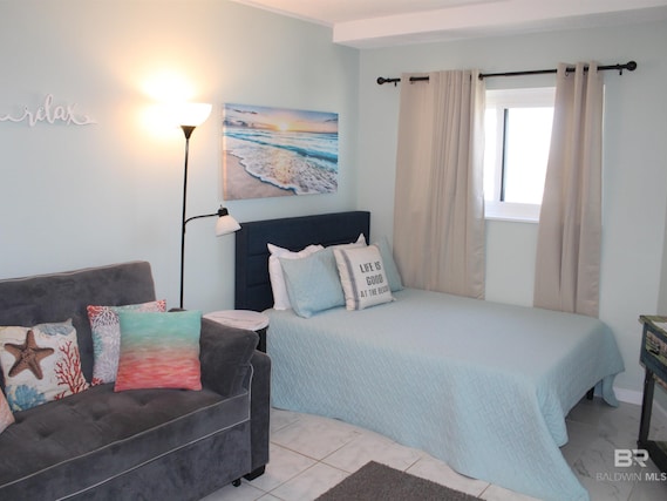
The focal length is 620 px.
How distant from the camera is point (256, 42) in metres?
3.99

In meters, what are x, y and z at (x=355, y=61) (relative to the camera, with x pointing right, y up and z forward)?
(0.17, 1.48, 4.87)

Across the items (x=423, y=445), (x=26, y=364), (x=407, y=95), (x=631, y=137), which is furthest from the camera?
(x=407, y=95)

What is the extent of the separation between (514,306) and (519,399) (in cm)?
140

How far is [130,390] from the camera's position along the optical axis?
270 centimetres

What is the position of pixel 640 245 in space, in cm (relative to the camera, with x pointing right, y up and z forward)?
(190, 3, 391)

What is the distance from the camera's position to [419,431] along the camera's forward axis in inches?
129

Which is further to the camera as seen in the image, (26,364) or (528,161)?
(528,161)

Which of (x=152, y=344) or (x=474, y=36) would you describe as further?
(x=474, y=36)

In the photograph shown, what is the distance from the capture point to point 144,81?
336 centimetres

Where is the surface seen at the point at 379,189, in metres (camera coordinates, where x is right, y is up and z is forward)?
(0.36, 0.48, 4.96)

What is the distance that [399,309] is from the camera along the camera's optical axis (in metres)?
4.04

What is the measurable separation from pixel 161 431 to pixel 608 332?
113 inches

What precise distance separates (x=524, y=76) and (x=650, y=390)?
2.18 meters

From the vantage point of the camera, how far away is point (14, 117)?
2.79m

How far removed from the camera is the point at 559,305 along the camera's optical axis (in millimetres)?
4173

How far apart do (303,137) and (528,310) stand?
194cm

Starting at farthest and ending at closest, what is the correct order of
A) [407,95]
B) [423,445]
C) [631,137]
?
[407,95] → [631,137] → [423,445]

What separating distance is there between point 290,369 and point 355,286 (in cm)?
68

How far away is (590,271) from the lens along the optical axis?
159 inches

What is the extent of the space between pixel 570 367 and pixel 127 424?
2.23m

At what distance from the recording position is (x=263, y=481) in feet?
9.66

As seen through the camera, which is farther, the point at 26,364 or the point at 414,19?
the point at 414,19
